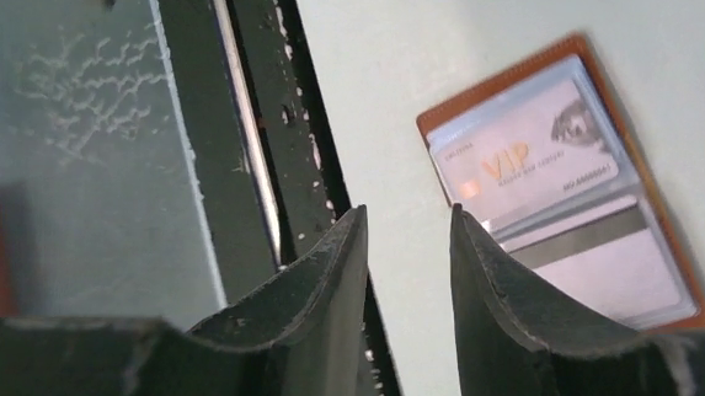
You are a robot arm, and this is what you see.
> If someone slid the grey-striped card seen at (605, 266) farther out on the gripper's same side, would it move right or left as seen by the camera?
right
> For a person standing where the camera is and facing the same way, which hand, left or right, is nearer to the grey-striped card seen at (605, 266)?
right
